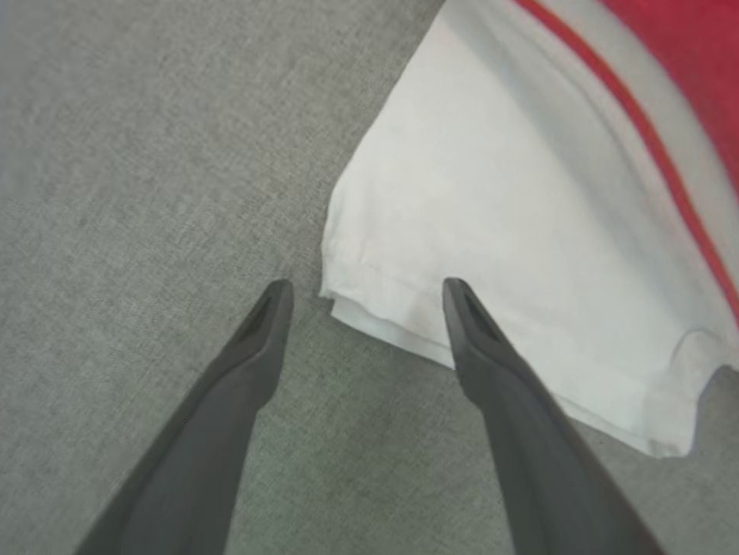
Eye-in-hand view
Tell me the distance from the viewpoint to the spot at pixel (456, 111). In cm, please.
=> 12.2
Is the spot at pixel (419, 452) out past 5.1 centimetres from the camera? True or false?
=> True
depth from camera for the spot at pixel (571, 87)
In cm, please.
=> 11.9
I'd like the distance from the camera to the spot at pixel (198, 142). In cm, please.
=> 12.3
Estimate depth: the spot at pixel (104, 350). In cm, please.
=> 12.5
